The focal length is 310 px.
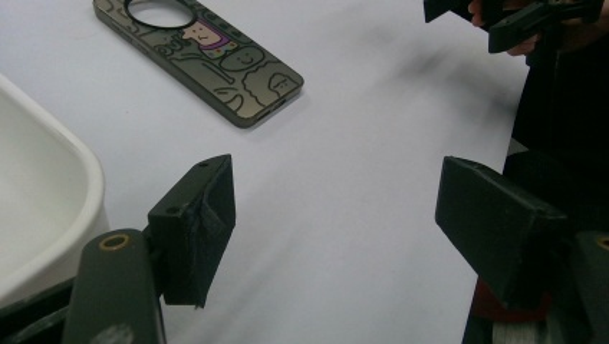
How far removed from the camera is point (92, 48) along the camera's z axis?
227 millimetres

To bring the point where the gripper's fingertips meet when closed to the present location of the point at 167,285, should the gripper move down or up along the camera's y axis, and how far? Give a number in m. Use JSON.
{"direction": "down", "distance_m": 0.024}

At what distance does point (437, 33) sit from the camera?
16.72 inches

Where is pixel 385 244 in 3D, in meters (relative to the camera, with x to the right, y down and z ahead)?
(0.053, 0.047, 0.204)

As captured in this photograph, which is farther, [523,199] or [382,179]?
[382,179]

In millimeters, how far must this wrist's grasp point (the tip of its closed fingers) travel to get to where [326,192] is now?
104

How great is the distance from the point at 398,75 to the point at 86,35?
28.4 cm

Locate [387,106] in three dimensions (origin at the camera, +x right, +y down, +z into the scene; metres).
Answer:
(0.078, -0.062, 0.295)

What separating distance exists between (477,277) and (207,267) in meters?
0.203

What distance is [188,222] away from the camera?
0.069 meters

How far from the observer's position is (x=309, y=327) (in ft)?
0.526

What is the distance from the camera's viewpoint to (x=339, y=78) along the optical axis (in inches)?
11.79

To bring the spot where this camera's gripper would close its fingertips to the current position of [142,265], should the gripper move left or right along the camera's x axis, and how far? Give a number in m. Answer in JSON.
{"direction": "left", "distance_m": 0.040}

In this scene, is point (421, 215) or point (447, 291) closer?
point (447, 291)

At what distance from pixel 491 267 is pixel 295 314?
0.356 ft

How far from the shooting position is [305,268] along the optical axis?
0.178 meters

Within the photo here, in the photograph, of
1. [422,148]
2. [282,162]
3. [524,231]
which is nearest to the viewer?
[524,231]

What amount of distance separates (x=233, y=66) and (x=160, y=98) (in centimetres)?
6.1

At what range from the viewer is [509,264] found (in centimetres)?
7.5

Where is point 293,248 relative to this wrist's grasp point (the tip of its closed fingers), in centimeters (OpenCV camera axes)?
(-1.6, 4.3, 7.1)

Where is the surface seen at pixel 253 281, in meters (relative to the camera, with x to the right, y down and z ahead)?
(-0.027, 0.058, 0.165)

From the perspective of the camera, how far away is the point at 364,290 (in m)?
0.181

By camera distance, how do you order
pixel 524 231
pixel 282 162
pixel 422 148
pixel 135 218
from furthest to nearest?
1. pixel 422 148
2. pixel 282 162
3. pixel 135 218
4. pixel 524 231

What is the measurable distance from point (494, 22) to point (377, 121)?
0.167 metres

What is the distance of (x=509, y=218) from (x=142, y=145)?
19.2cm

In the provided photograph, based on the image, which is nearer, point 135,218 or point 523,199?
point 523,199

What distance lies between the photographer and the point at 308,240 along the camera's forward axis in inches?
7.44
